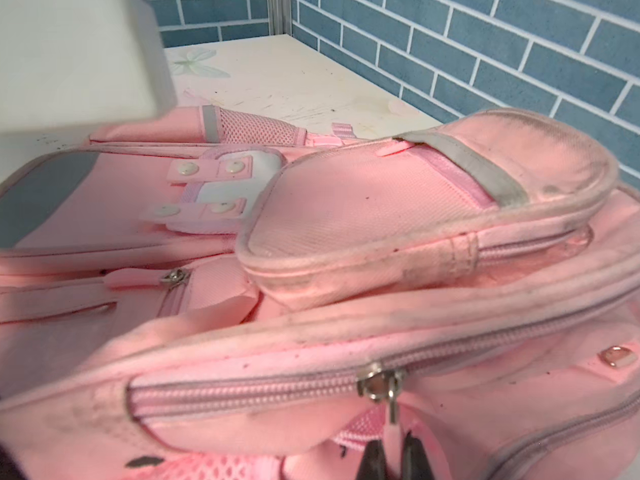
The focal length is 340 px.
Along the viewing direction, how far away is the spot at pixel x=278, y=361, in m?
Estimated at 0.087 m.

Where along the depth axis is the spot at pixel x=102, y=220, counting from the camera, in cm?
Roughly 23.6 cm.

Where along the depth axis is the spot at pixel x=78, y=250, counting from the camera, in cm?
That's 21.6 cm.

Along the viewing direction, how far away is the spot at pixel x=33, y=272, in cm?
Maybe 21.2 cm.

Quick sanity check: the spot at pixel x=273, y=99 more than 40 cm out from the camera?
yes

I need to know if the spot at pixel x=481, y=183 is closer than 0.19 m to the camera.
yes

